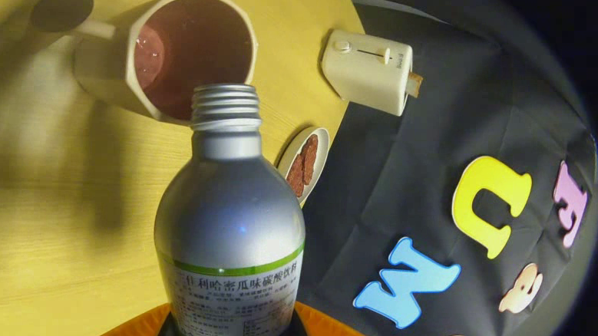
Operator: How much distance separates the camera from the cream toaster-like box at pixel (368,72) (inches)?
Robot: 17.2
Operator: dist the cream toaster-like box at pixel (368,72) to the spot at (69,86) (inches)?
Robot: 18.0
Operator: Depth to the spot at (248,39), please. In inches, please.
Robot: 6.7
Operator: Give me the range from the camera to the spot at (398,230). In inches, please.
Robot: 29.8
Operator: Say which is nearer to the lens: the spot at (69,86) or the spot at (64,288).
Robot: spot at (69,86)
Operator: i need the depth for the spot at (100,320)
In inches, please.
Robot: 9.9
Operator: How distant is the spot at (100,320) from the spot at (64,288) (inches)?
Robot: 5.2
